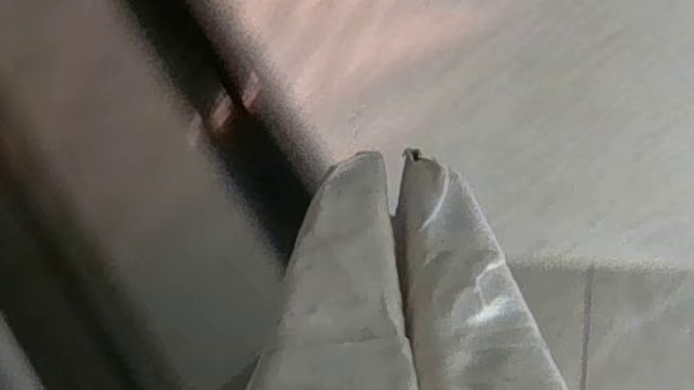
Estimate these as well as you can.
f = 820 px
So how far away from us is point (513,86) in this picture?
It's about 36.4cm away.
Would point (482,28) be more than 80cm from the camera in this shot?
no
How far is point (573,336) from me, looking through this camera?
The camera is 37.5cm from point (573,336).
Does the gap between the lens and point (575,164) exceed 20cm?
yes
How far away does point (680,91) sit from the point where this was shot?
That's 35.1cm.
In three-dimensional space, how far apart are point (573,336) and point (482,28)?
roughly 14.4cm
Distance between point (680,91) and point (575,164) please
Roughly 5.1cm.
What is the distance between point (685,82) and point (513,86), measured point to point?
roughly 7.0cm
